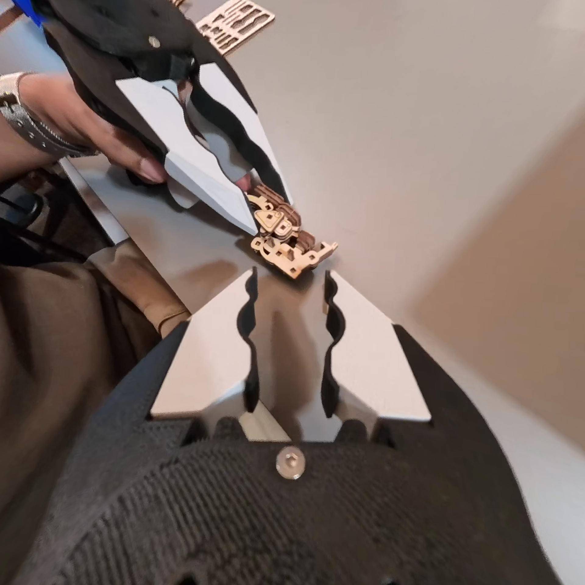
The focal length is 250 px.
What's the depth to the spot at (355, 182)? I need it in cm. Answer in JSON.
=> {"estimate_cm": 19}
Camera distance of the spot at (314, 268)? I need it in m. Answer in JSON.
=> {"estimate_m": 0.17}
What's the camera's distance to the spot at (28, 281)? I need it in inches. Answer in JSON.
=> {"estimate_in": 9}
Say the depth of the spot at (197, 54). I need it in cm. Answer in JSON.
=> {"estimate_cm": 16}
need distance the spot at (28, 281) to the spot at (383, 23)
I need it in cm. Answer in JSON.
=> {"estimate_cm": 41}
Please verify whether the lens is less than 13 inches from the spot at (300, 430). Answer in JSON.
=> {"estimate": true}
